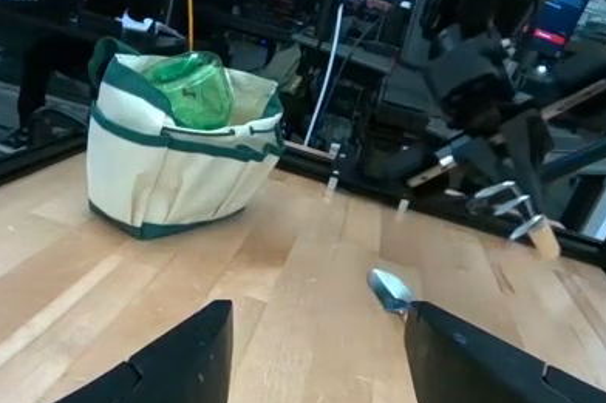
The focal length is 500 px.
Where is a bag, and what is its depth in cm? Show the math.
Location: (177, 176)
Opposite edges: (91, 130), (268, 174)
Apparent span = √((268 - 91)² + (174 - 130)²) = 182 px
Real span ≈ 17.7 cm
Distance from the camera = focal length · real span / apparent span = 500 · 17.7 / 182 = 48.6 cm
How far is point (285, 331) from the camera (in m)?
0.394
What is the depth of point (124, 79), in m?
0.415
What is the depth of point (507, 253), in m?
0.682
